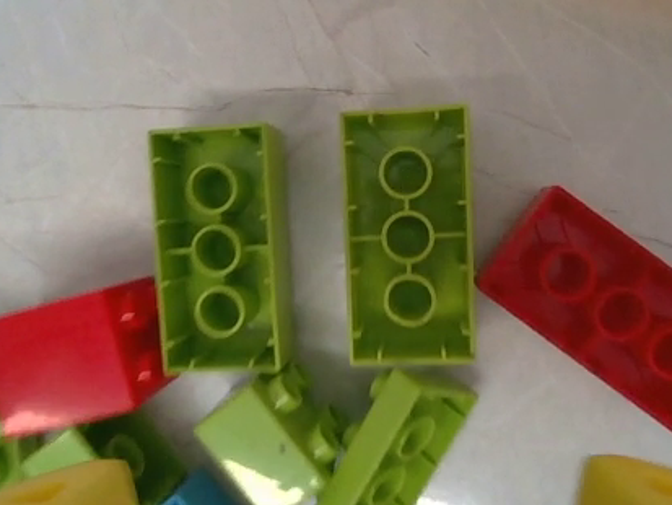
Query: When the lime green brick located at (222, 202) is moved to the red two-stud-wide brick located at (568, 272), does it go right or left in the photo?
Result: right
Query: Advancing 20 cm: do the gripper fingertips pass the lime green brick located at (222, 202)?
Result: yep
